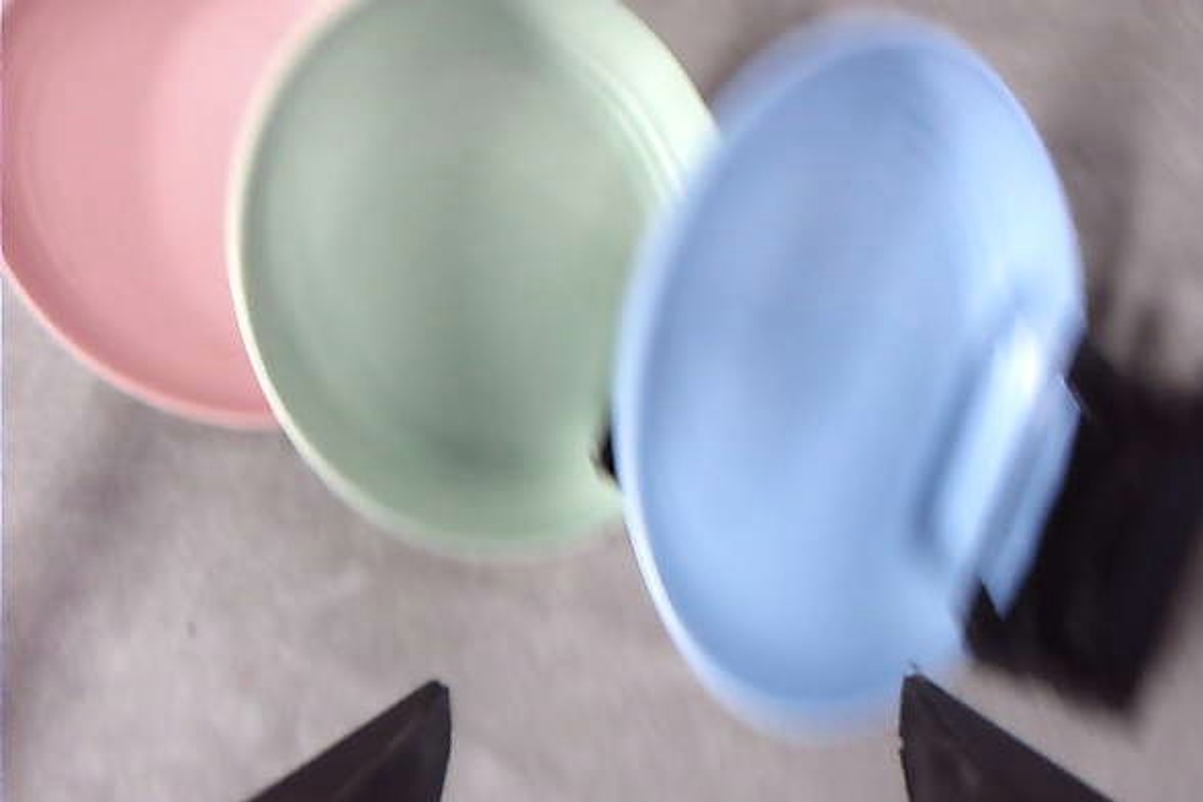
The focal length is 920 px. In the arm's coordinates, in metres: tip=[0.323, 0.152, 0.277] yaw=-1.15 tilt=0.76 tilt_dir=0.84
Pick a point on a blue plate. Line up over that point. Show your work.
Blue plate: pixel (839, 369)
Going straight down, the gripper lands at: (908, 759)
Offset right in the picture: about -0.004 m
Offset up in the picture: about 0.123 m
Picture right, in the arm's axes = (cos(yaw), sin(yaw)) = (cos(-1.15), sin(-1.15)) = (0.408, -0.913)
Picture up, in the arm's axes = (-sin(yaw), cos(yaw)) = (0.913, 0.408)
Move = offset right * picture right + offset up * picture up = -0.004 * (0.408, -0.913) + 0.123 * (0.913, 0.408) = (0.111, 0.054) m
Target = tip + move = (0.323, 0.152) + (0.111, 0.054) = (0.434, 0.206) m
Distance to move = sqrt(0.111^2 + 0.054^2) = 0.123 m
Lined up to begin with (within 0.02 m)? 0.123 >= 0.02, so no
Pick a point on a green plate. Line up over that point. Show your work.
Green plate: pixel (453, 269)
Going straight down, the gripper lands at: (908, 759)
Offset right in the picture: about -0.132 m
Offset up in the picture: about 0.164 m
Picture right, in the arm's axes = (cos(yaw), sin(yaw)) = (cos(-1.15), sin(-1.15)) = (0.408, -0.913)
Picture up, in the arm's axes = (-sin(yaw), cos(yaw)) = (0.913, 0.408)
Move = offset right * picture right + offset up * picture up = -0.132 * (0.408, -0.913) + 0.164 * (0.913, 0.408) = (0.096, 0.187) m
Target = tip + move = (0.323, 0.152) + (0.096, 0.187) = (0.419, 0.339) m
Distance to move = sqrt(0.096^2 + 0.187^2) = 0.210 m
Lined up to begin with (within 0.02 m)? 0.210 >= 0.02, so no
